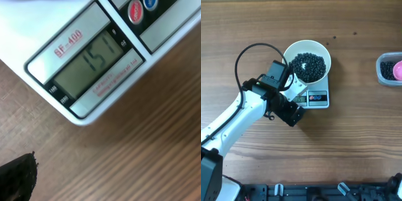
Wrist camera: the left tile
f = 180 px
<question>For the scale seen at column 85, row 66, what's the left/right correction for the gripper?
A: left by 2.7 centimetres
B: right by 2.7 centimetres</question>
<answer>A</answer>
<question>Distance from the jaw tips to the scale seen at column 85, row 66 along the approach axis?
A: 5.6 centimetres
B: 12.3 centimetres
C: 27.0 centimetres
D: 2.5 centimetres</question>
<answer>A</answer>
<question>Looking at the wrist camera feed, what's the up/down separation between the scale seen at column 85, row 66 and the gripper's pointing line?
A: up by 3.7 centimetres
B: down by 3.7 centimetres</question>
<answer>A</answer>
